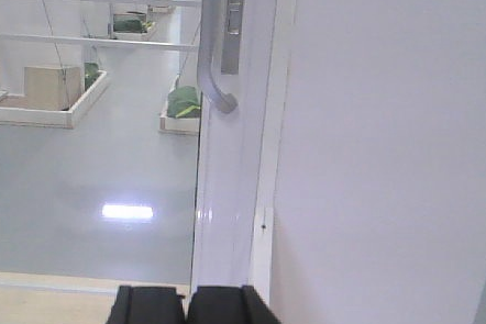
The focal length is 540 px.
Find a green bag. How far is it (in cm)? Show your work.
Position in the image: (184, 102)
Opposite edges: (184, 86), (184, 118)
Size in pixels = 118 − 86 = 32 px
Physical size ≈ 5.6 cm
Distance from the camera = focal length × physical size ÷ size in pixels = 540 × 5.6 ÷ 32 = 94.5 cm
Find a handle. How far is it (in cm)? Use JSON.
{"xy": [225, 102], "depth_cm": 89.7}
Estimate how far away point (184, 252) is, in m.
1.06
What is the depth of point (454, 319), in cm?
104.4
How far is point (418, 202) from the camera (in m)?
0.97
